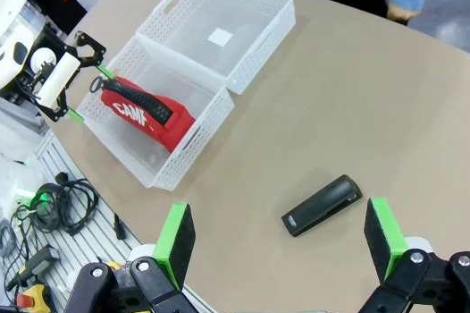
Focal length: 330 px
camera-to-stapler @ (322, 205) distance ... 425 mm
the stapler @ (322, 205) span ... 116 mm
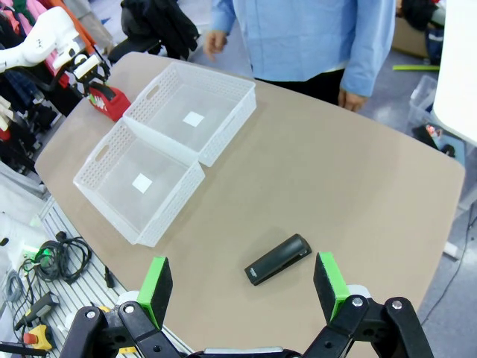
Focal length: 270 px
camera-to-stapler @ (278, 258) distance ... 425 mm
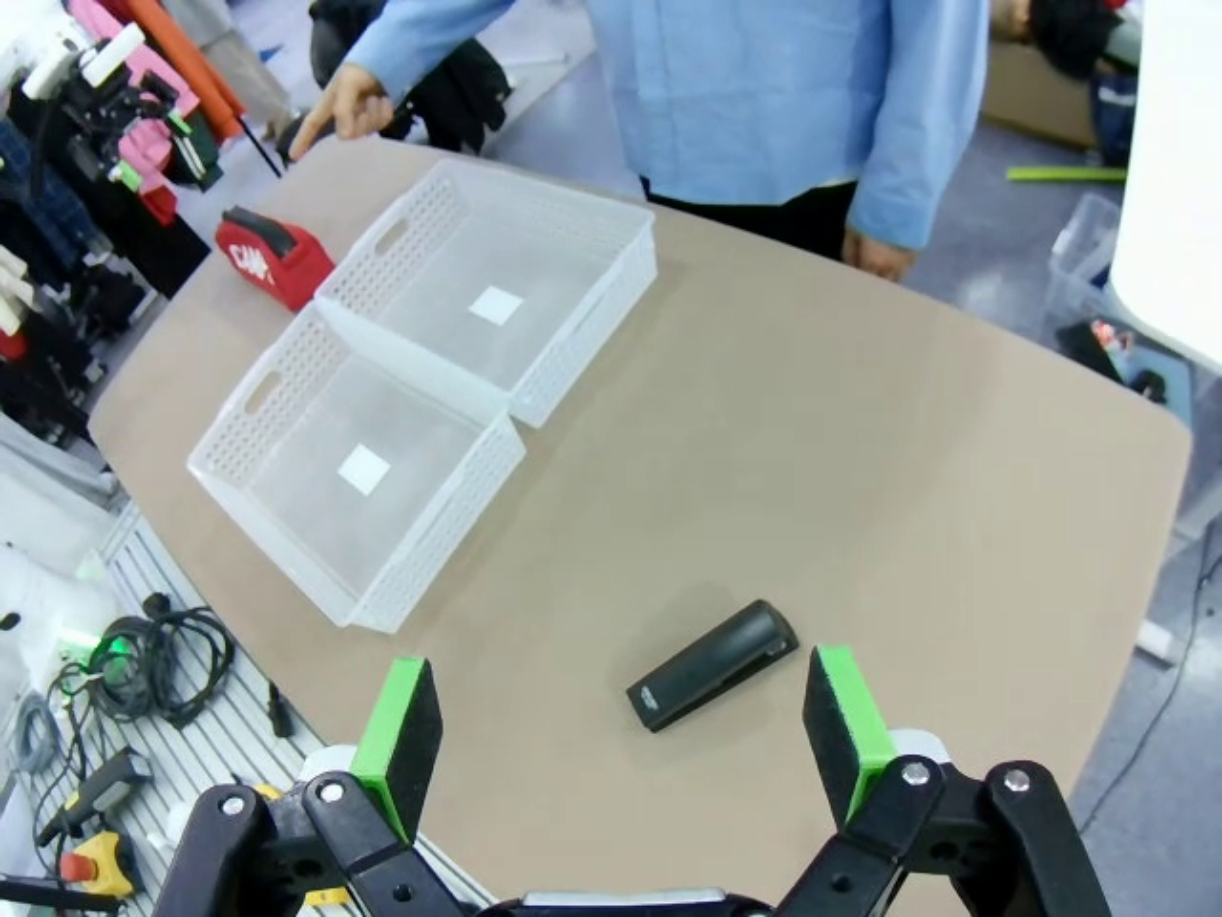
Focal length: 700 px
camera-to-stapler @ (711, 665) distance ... 425 mm
